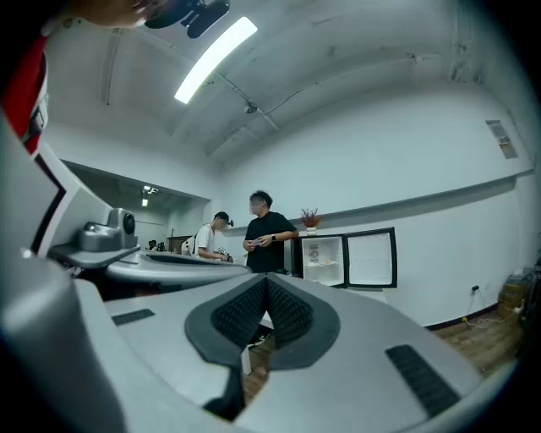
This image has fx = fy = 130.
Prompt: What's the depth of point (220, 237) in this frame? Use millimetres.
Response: 2672 mm

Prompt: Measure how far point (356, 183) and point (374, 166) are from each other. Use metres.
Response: 0.280 m

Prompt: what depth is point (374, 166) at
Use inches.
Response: 42.3 in

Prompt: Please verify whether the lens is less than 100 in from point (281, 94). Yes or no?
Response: yes

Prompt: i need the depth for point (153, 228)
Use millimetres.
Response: 3858 mm

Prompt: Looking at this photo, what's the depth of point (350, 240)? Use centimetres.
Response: 96.3 cm

